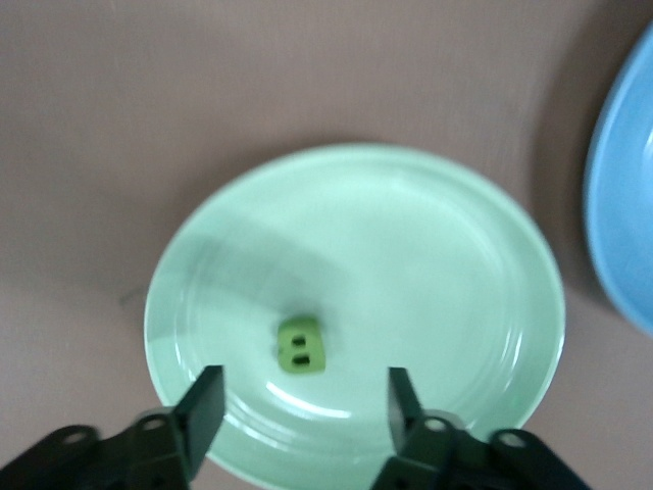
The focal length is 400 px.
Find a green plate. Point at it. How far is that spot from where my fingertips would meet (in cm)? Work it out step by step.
Where the fingertips would meet: at (304, 398), depth ≈ 16.4 cm
Green plate: at (420, 270), depth ≈ 19.5 cm
Forward = object depth − fingertip depth = 19.5 − 16.4 = 3.1 cm
Right of the fingertips ≈ 5.5 cm
Down from the fingertips ≈ -5.2 cm
Total distance = √(forward² + right² + down²) = √(3.1² + 5.5² + (-5.2)²) = 8.2 cm
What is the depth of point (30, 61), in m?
0.163
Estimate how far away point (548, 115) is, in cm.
17.4
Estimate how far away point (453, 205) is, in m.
0.173
